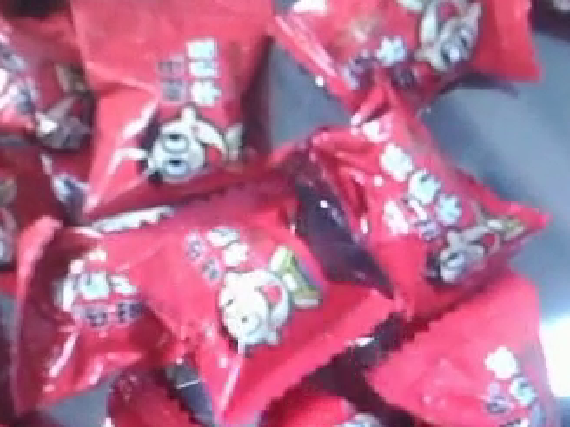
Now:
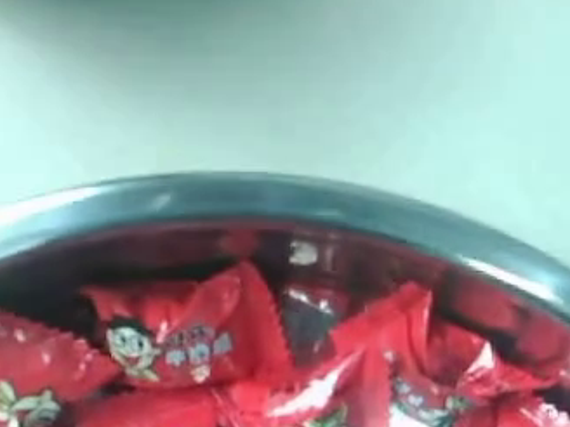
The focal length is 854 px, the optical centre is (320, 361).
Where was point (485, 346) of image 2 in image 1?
out of view
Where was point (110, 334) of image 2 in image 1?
out of view
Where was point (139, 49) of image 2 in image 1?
out of view
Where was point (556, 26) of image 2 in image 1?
out of view
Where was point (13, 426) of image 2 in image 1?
out of view
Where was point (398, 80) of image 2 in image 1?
out of view
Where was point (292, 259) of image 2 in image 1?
out of view
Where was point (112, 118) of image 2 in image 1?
out of view
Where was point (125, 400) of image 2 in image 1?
out of view
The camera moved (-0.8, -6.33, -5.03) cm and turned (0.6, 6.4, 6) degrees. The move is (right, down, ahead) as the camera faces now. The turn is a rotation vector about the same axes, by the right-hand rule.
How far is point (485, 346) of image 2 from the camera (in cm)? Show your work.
In image 1: out of view, so can't triangulate
Depth by eye ≈ 16.8 cm
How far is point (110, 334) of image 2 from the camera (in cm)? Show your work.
In image 1: out of view, so can't triangulate
Depth by eye ≈ 16.5 cm
